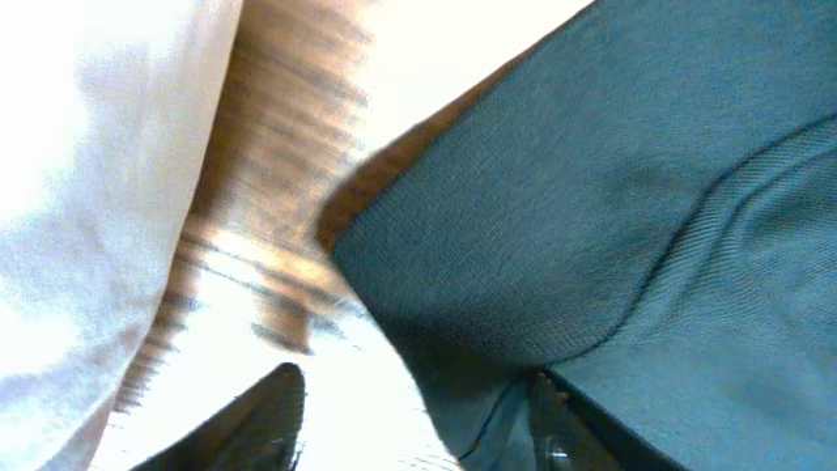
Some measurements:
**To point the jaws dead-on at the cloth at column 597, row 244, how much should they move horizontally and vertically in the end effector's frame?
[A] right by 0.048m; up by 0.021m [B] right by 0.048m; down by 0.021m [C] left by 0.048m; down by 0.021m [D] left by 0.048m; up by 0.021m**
A

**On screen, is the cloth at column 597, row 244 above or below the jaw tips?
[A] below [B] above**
B

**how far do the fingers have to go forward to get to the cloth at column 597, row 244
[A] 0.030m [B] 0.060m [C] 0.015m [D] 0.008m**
A

